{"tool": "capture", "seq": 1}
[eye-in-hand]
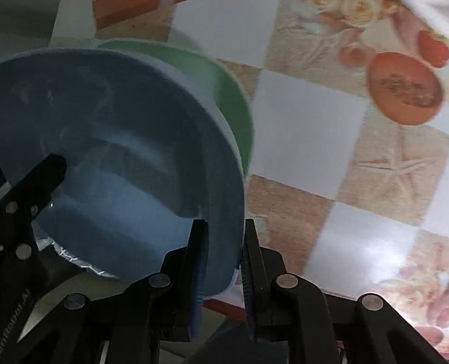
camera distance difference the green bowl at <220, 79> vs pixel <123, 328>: 101 mm
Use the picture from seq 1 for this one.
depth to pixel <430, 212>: 145 mm
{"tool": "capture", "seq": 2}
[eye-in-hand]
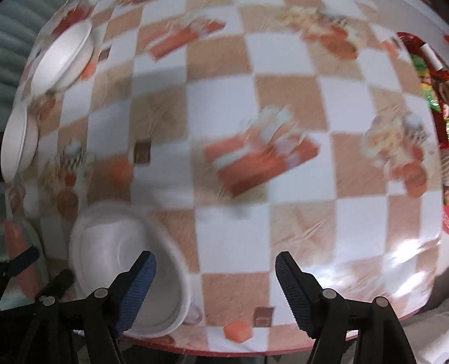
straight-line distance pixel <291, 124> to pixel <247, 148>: 50 mm
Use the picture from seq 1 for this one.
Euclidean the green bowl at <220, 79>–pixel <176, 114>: 58 mm
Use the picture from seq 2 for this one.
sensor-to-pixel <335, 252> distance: 176 mm
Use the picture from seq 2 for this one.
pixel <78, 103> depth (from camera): 199 mm
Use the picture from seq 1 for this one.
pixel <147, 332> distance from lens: 58 mm
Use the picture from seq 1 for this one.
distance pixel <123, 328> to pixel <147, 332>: 6 mm
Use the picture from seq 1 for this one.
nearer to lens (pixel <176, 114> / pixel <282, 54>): pixel <176, 114>
